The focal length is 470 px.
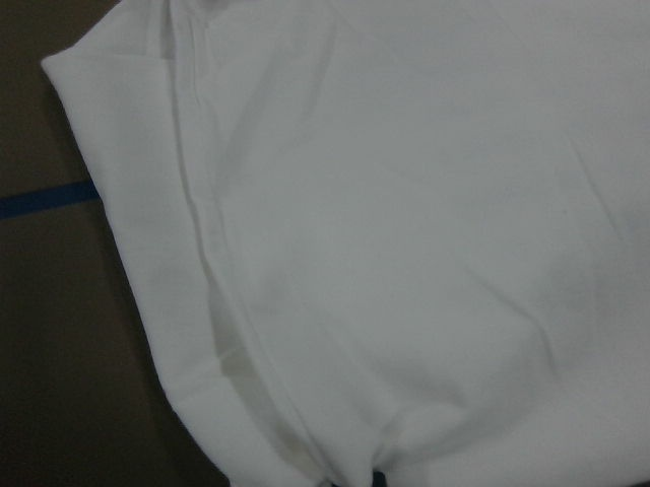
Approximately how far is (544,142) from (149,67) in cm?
21.5

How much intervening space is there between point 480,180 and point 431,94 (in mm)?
56

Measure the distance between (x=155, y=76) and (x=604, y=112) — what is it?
9.68 inches

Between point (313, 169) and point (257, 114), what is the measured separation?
0.041 m

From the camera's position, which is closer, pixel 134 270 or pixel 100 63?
pixel 134 270

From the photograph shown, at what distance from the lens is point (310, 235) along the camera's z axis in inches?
9.12

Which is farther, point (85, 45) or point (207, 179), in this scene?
point (85, 45)

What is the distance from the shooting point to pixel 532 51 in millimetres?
274

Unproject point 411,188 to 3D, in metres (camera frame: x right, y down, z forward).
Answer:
(0.045, -0.030, 0.245)

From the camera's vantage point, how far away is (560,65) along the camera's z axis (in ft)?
0.893

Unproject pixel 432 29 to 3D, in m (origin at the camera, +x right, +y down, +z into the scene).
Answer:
(0.062, -0.126, 0.274)

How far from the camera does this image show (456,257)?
0.769 feet

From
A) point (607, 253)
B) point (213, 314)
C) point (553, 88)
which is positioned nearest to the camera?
point (213, 314)

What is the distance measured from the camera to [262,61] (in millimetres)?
253

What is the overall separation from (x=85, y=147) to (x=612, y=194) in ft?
0.887

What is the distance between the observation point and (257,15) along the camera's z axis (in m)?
0.265

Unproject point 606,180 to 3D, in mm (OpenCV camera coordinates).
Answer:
(149, -35, 249)

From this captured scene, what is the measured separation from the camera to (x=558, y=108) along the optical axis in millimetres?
263

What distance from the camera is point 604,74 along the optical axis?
10.70 inches

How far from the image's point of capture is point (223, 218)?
0.228 metres

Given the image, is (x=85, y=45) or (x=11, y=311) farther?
(x=85, y=45)

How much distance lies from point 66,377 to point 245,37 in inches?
7.64

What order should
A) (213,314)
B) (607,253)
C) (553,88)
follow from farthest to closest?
1. (553,88)
2. (607,253)
3. (213,314)
